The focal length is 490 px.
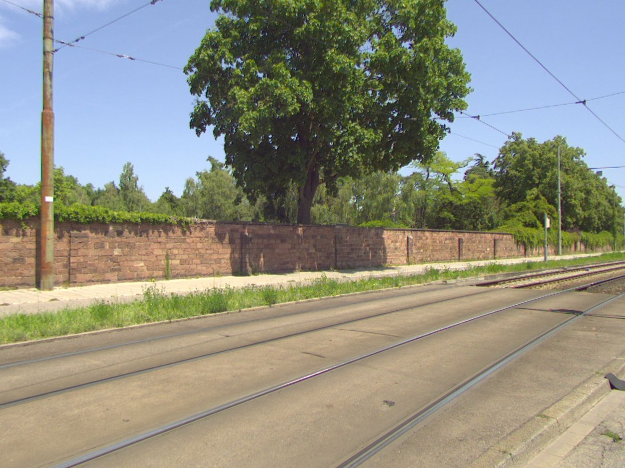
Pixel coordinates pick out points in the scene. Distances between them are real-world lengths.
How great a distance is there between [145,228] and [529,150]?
70007mm

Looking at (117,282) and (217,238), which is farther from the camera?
(217,238)

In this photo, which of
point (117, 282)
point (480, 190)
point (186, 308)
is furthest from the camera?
point (480, 190)

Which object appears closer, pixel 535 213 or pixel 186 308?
pixel 186 308

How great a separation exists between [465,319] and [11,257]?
36.1 feet

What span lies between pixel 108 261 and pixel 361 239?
45.9ft

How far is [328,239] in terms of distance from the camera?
75.9 ft

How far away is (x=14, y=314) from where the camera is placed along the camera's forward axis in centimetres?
801

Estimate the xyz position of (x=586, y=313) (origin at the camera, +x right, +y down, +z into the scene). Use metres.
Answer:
(5.43, 1.54, 10.66)

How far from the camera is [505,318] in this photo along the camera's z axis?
10.0 metres

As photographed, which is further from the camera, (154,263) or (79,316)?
(154,263)

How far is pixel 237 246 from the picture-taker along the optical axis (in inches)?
733

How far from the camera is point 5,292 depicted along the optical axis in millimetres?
11471

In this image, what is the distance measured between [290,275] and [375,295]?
6.01 meters

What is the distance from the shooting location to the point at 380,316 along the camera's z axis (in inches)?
388

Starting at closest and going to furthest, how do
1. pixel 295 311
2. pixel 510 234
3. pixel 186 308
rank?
pixel 186 308 → pixel 295 311 → pixel 510 234

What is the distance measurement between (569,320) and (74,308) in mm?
9260

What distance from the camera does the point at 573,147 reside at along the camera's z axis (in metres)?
82.2

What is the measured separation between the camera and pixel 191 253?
16844 millimetres

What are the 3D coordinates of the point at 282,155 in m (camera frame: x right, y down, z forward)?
(-1.22, -2.98, 19.55)

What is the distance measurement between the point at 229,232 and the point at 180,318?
9579mm

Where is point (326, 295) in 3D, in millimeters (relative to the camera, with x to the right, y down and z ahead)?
(339, 1523, 12842)

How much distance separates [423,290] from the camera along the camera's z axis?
15.4 m
